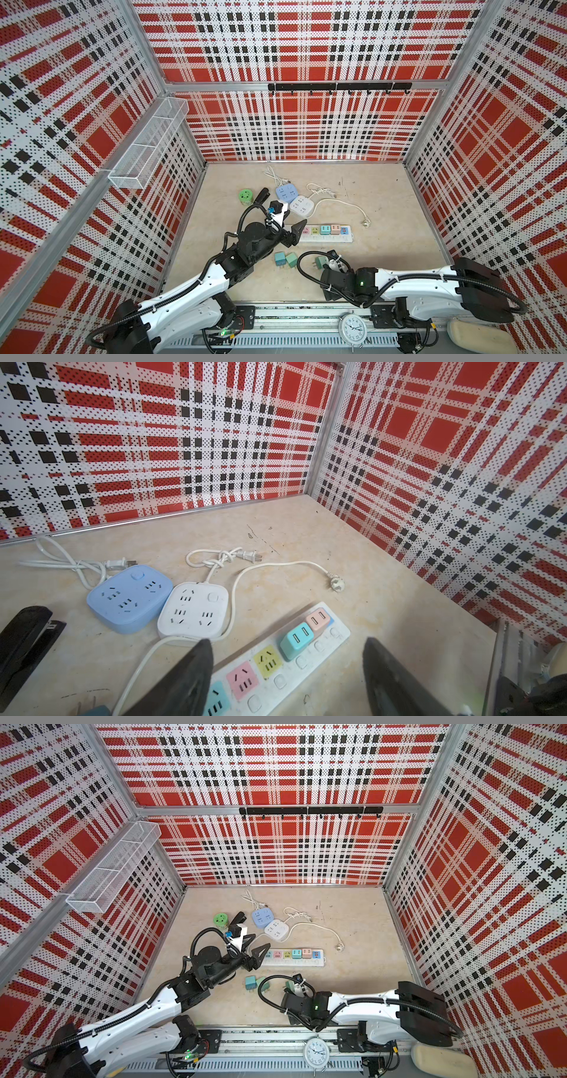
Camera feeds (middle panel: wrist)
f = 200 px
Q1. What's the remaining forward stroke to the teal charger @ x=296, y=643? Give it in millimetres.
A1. It's 126 mm.

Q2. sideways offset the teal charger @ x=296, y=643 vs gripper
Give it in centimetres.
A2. 1.4 cm right.

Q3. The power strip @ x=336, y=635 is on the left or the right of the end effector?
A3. It's right for the power strip @ x=336, y=635.

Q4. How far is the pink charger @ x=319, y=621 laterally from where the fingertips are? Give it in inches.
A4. 2.1 in right, more or less.

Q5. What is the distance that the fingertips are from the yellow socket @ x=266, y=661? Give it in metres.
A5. 0.239 m from the fingertips.

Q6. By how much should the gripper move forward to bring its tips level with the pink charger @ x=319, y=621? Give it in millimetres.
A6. Something like 164 mm.

